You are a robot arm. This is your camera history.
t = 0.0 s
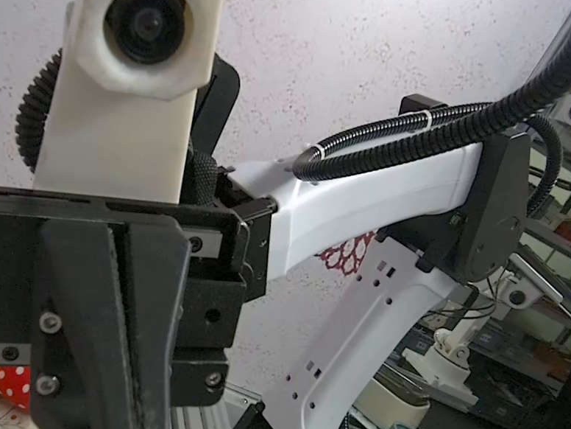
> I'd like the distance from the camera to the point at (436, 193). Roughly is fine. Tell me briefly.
The camera is 39 centimetres from the point at (436, 193).
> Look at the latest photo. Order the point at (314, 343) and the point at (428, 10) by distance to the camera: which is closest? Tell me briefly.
It looks like the point at (314, 343) is nearer.
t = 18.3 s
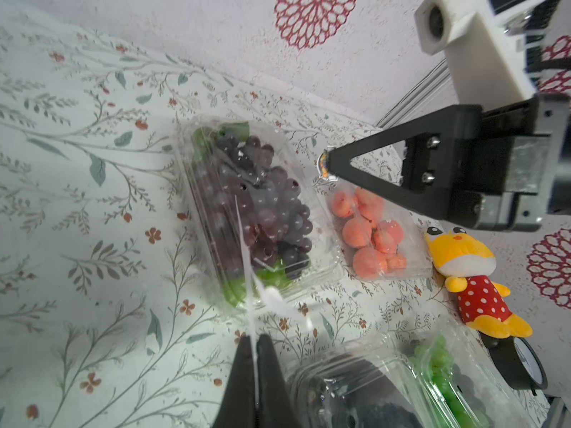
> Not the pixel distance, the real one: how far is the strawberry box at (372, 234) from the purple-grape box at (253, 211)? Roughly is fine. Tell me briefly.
About 24 centimetres apart.
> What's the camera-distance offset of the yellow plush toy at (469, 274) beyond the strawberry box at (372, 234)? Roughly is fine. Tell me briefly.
9 centimetres farther.
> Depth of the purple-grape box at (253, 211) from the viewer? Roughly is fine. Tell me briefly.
Looks like 23 centimetres.
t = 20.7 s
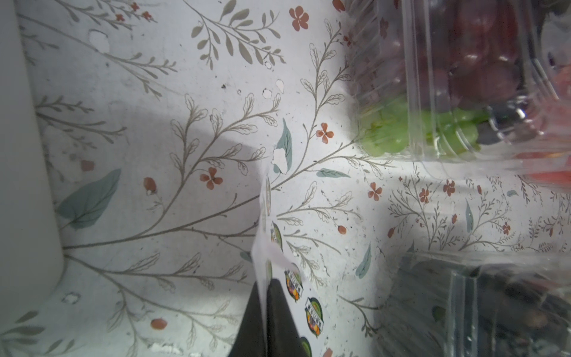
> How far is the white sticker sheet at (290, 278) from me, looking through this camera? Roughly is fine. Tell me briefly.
13 centimetres.
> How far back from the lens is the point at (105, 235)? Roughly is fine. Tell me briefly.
I'd say 10 centimetres.
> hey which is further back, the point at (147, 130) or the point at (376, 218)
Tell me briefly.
Looks like the point at (376, 218).
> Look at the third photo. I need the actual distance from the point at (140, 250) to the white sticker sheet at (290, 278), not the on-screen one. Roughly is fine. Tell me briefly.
Just about 9 centimetres.
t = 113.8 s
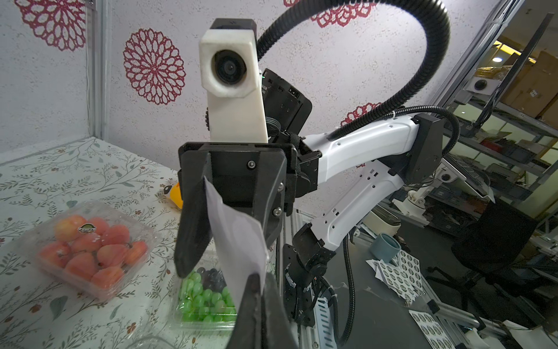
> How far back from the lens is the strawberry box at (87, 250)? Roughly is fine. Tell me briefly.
Close to 32 centimetres.
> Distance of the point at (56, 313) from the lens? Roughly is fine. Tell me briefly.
Its depth is about 29 centimetres.
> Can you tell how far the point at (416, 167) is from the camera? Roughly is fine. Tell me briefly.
Roughly 33 centimetres.
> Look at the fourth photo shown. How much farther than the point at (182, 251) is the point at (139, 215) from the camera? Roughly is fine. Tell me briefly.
Estimated 39 centimetres.
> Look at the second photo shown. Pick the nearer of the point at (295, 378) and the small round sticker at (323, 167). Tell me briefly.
The point at (295, 378).
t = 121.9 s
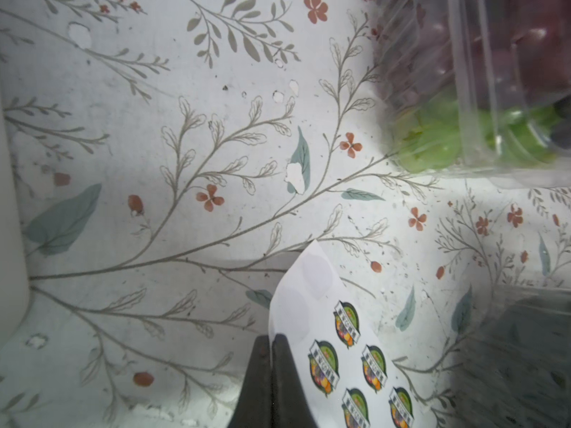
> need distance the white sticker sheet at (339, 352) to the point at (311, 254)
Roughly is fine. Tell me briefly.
About 5 centimetres, straight-line.
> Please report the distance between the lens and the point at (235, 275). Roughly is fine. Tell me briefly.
Its depth is about 12 centimetres.
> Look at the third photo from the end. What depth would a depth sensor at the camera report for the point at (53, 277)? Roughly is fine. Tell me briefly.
Close to 9 centimetres.
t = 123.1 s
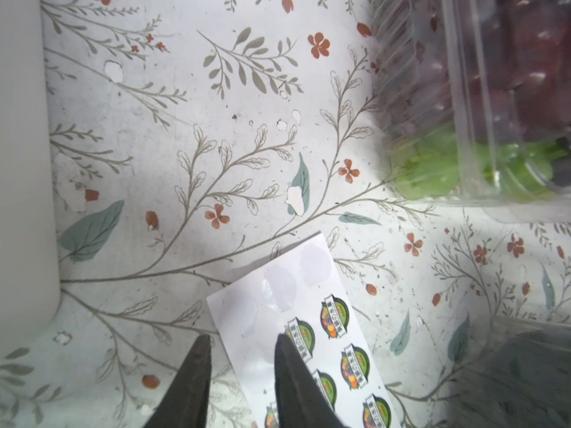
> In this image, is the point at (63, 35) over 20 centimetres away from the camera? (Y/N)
N
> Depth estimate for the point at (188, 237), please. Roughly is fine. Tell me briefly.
12 centimetres, roughly.
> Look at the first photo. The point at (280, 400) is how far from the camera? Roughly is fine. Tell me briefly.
The point at (280, 400) sits about 46 centimetres away.
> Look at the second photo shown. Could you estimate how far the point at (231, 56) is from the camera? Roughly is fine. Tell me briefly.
Somewhere near 46 centimetres.
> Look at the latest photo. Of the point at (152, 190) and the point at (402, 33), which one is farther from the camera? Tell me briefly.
The point at (402, 33), I'd say.
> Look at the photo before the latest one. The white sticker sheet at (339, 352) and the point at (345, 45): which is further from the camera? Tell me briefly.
That would be the point at (345, 45).
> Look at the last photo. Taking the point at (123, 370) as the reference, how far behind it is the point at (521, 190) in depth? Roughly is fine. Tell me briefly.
The point at (521, 190) sits 2 centimetres further back.
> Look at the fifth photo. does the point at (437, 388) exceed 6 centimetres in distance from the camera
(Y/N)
Y
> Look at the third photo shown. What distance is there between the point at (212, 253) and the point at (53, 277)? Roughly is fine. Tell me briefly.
Around 7 centimetres, point to point.
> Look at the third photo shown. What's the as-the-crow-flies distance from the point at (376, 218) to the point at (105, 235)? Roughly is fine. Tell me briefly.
Around 18 centimetres, point to point.
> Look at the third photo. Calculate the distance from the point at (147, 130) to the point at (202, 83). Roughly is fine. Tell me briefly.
It's about 4 centimetres.
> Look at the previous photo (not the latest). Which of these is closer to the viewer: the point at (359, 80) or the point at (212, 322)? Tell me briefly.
The point at (212, 322), I think.
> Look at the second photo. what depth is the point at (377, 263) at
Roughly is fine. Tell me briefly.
That's 36 centimetres.
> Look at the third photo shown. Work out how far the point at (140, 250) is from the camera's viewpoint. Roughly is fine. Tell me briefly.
Close to 11 centimetres.
